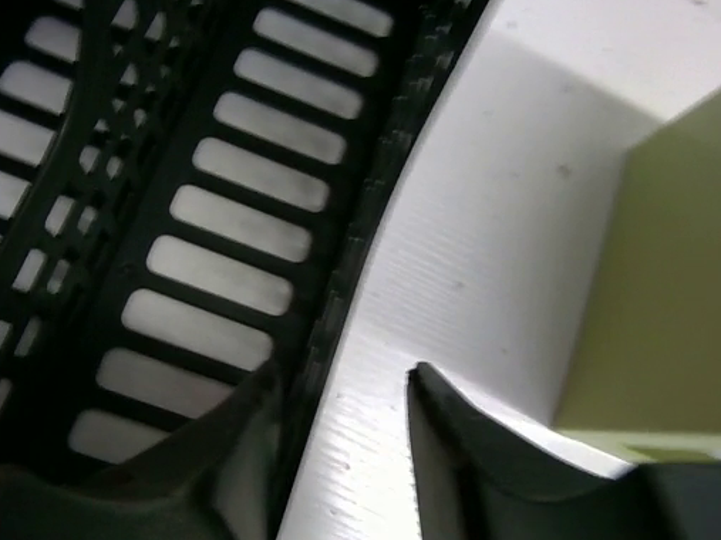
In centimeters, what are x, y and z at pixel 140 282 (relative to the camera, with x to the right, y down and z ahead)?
(-8.5, 0.5, 21.4)

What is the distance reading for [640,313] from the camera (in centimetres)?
21.9

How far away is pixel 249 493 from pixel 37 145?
0.610 ft

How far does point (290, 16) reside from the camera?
0.843 ft

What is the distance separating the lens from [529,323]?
0.822 ft

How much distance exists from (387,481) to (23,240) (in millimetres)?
154

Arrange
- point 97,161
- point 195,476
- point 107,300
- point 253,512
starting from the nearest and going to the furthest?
point 195,476, point 253,512, point 97,161, point 107,300

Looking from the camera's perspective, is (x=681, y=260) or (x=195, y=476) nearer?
(x=195, y=476)

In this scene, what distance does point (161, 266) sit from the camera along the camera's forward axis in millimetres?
218

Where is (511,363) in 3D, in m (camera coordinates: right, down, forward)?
(0.066, 0.041, 0.244)

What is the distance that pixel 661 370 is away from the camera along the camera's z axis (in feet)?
0.636

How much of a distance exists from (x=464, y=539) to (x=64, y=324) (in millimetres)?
165

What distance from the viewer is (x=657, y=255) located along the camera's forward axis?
0.741 feet

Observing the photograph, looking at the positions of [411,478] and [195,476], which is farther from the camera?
[411,478]

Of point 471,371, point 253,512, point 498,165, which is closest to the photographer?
point 253,512

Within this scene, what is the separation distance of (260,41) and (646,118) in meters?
0.201

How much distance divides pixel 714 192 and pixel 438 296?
0.111 metres

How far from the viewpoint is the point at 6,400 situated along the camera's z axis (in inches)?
6.56

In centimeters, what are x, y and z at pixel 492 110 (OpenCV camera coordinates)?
(6.4, -7.8, 27.5)

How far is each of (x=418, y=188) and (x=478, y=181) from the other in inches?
1.19

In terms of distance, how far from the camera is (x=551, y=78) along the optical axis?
0.946 feet

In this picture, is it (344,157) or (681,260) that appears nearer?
(681,260)

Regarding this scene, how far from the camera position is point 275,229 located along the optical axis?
23.2 cm
